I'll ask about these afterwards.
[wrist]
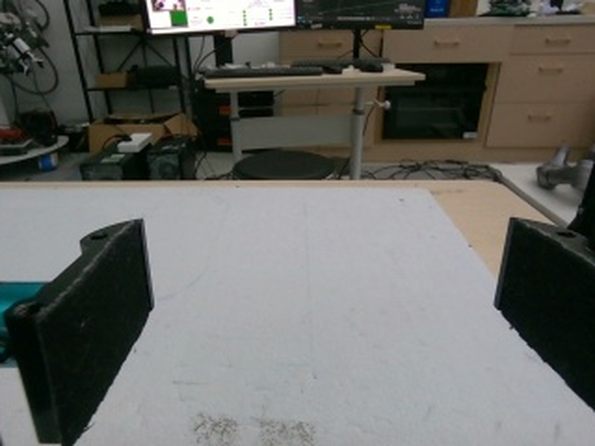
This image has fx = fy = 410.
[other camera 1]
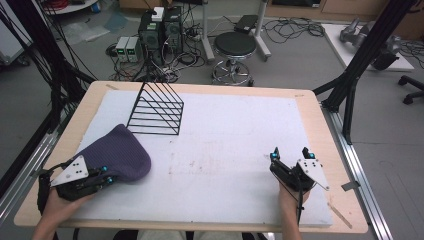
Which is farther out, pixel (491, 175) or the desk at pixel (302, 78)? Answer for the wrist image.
Pixel (491, 175)
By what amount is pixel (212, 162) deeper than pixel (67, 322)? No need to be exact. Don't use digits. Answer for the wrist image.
Two hundred sixty-three centimetres
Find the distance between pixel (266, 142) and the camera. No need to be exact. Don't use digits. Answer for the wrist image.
One hundred ninety centimetres
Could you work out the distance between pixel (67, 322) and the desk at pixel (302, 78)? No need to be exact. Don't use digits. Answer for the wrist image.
One hundred forty-eight centimetres
